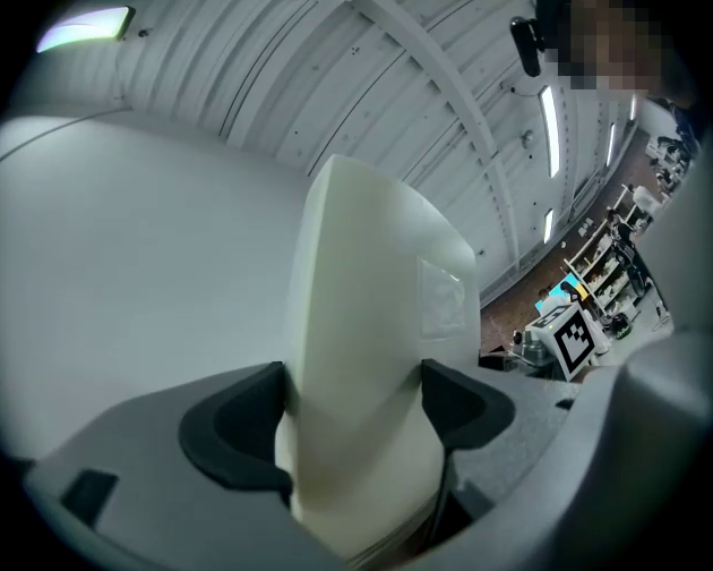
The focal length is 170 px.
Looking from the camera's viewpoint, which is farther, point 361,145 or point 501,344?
point 501,344

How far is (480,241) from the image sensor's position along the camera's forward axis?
2.464 meters

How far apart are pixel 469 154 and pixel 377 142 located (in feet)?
3.293

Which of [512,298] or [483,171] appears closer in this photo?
[483,171]

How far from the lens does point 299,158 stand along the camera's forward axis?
1.042 metres

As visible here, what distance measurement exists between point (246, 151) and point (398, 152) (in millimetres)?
1144

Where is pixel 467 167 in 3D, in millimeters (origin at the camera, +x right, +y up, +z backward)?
(1173, 1238, -1384)

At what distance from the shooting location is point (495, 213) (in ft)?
6.643

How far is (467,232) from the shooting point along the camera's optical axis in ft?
7.239

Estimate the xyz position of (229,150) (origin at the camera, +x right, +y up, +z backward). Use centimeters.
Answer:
(-70.1, 74.1, -65.2)

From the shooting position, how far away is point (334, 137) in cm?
98.9

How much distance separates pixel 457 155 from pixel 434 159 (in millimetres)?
287

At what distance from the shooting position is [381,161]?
121.8cm

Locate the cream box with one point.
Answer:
[368,357]

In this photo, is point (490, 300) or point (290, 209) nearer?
point (290, 209)

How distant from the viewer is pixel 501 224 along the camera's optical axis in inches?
89.37

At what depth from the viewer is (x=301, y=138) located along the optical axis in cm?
93.0

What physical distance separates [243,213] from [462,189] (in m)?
2.095
